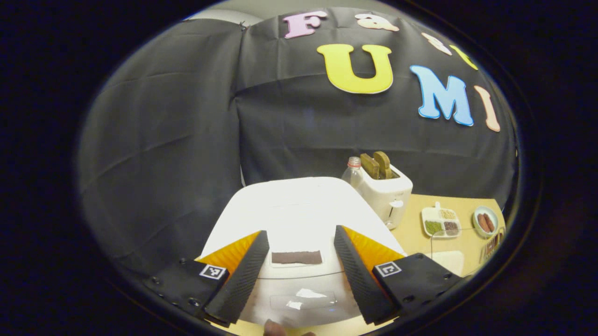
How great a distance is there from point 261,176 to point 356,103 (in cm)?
70.0

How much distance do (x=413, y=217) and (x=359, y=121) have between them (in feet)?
1.621

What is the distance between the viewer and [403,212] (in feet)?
1.078

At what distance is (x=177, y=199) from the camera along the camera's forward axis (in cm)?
51.7

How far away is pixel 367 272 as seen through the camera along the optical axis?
6.5 centimetres

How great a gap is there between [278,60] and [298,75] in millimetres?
180

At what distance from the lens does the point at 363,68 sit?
47.8 centimetres

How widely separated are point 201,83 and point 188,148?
0.415 meters

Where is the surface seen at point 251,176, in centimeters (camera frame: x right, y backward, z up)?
(-31.2, -93.2, -3.6)

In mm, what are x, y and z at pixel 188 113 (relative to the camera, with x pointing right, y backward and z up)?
(-543, -526, 323)

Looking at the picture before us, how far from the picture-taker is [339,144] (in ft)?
2.156

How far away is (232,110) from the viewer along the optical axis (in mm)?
759

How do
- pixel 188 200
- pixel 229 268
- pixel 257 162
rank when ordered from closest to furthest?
pixel 229 268 → pixel 188 200 → pixel 257 162

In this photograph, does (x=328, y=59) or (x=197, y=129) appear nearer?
(x=328, y=59)

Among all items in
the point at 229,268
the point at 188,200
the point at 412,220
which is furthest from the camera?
the point at 188,200

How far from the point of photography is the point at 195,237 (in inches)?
22.59

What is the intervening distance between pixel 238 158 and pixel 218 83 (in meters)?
0.552

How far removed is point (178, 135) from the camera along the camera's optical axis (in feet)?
1.651

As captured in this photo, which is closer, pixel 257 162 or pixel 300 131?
pixel 300 131

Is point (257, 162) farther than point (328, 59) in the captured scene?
Yes

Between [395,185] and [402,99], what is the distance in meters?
0.468

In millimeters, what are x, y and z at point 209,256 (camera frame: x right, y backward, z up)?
(-69, -81, -74)

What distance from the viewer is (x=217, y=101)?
2.162 feet
